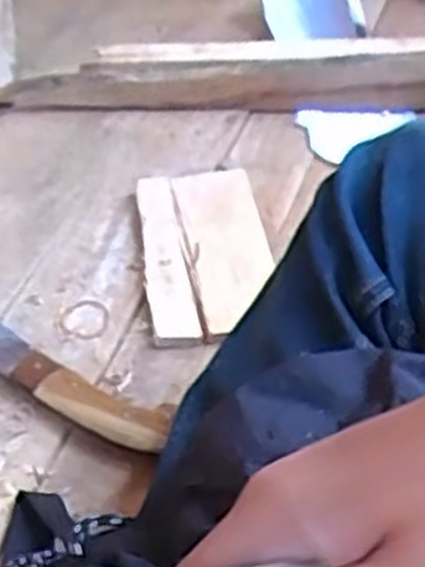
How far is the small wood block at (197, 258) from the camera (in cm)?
71.6
